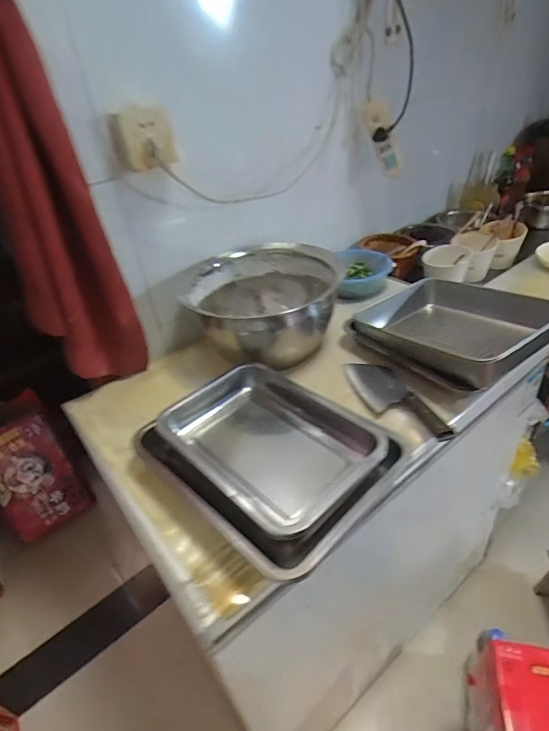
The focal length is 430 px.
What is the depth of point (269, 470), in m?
0.61
